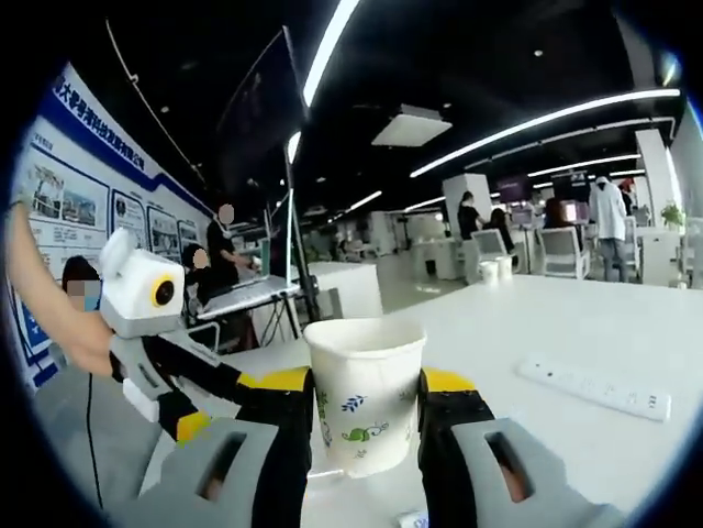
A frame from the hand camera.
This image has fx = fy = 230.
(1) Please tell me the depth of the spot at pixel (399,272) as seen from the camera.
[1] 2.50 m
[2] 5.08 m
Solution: 2
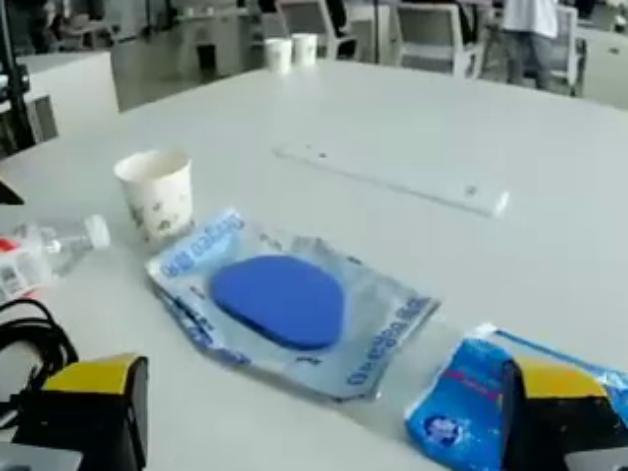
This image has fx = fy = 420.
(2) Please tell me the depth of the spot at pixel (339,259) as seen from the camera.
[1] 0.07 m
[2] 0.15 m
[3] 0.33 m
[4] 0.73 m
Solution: 3
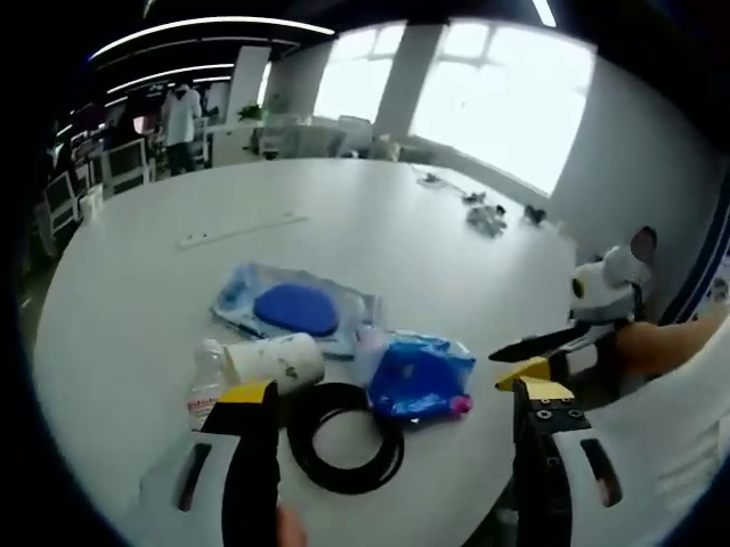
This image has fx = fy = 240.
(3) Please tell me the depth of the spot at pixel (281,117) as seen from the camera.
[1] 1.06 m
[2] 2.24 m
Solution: 2
